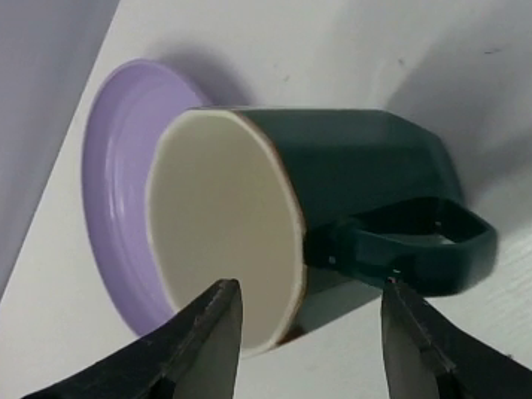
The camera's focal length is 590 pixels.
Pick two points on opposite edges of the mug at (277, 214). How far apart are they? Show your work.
True size ≈ 12.3 cm
Endpoints: (154, 253), (450, 161)
Apparent size = √((450 − 154)² + (253 − 161)²) = 310 px
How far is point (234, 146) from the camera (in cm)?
18.3
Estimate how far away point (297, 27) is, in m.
0.307
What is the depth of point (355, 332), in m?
0.309
